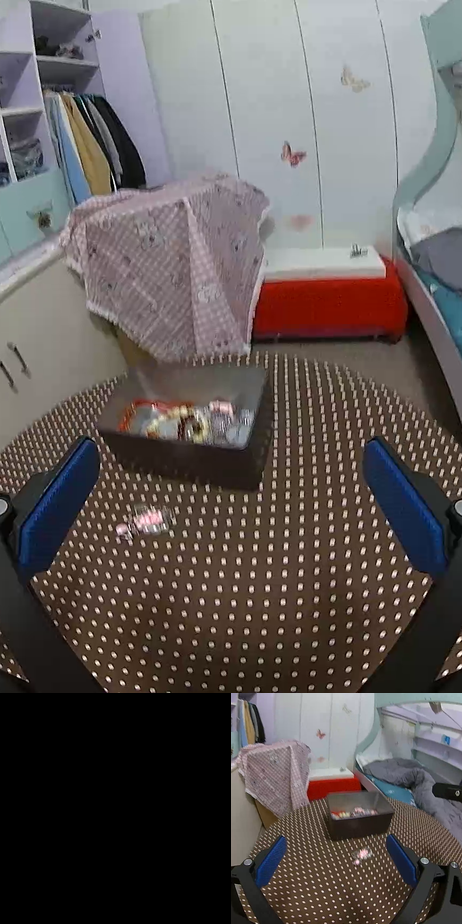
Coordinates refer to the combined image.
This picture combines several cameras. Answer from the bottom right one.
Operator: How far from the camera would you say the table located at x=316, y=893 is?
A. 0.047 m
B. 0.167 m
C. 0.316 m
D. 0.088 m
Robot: B.
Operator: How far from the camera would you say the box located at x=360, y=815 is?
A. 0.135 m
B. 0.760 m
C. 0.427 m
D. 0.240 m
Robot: D.
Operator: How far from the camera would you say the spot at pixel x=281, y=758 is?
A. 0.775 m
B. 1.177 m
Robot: A.
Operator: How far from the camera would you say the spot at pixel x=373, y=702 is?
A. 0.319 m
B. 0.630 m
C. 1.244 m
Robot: C.
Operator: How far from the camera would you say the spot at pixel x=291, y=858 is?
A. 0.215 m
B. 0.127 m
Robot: A.
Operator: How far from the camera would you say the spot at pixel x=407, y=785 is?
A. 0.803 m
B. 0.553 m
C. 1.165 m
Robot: C.
